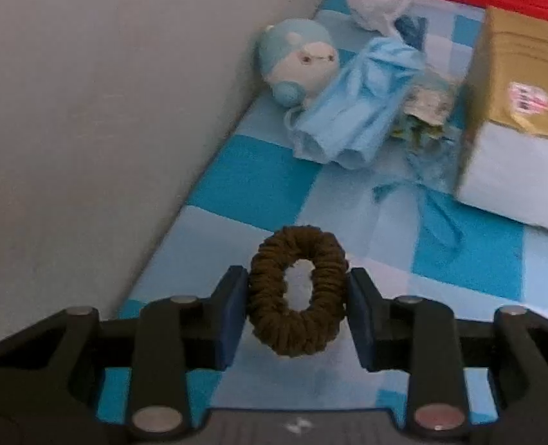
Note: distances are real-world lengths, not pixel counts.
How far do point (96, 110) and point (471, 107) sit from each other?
7.50 inches

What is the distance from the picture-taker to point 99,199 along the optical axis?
160 mm

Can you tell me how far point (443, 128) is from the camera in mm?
236

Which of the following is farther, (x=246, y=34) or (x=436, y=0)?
(x=436, y=0)

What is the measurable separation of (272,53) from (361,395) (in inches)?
7.23

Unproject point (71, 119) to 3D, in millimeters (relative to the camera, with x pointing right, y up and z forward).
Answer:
(-61, 29, 131)

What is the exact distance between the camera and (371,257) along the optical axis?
21.3cm

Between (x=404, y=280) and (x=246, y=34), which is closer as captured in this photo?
(x=404, y=280)

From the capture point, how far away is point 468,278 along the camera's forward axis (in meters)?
0.205

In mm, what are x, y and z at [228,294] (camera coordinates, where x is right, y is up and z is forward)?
(-12, -18, 120)

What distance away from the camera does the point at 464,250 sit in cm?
21.6

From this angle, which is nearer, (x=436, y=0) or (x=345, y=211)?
(x=345, y=211)

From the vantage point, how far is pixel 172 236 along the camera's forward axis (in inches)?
8.56

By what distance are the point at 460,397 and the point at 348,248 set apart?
0.149 meters

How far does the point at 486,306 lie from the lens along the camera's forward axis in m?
0.196

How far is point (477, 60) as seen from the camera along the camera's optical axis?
25.5 centimetres

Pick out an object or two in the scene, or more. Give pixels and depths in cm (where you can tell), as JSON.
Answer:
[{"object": "crumpled blue face mask", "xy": [356, 106], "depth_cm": 22.5}, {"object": "little blue plush", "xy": [298, 61], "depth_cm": 24.9}, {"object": "brown scrunchie", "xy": [298, 289]}]

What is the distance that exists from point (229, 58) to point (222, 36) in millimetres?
20
